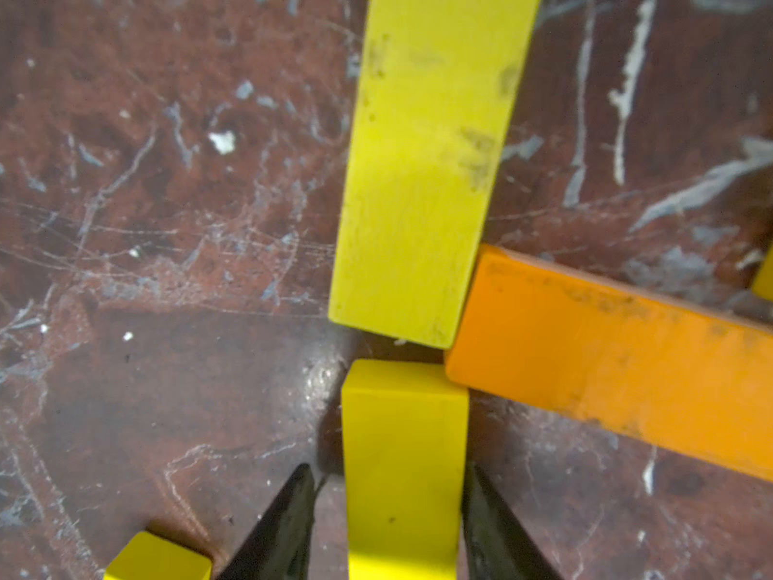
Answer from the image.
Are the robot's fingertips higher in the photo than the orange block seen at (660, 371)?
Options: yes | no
no
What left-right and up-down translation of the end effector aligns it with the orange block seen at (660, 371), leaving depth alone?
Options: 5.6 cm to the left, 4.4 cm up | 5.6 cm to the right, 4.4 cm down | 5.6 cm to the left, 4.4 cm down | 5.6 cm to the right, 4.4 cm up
5.6 cm to the right, 4.4 cm up
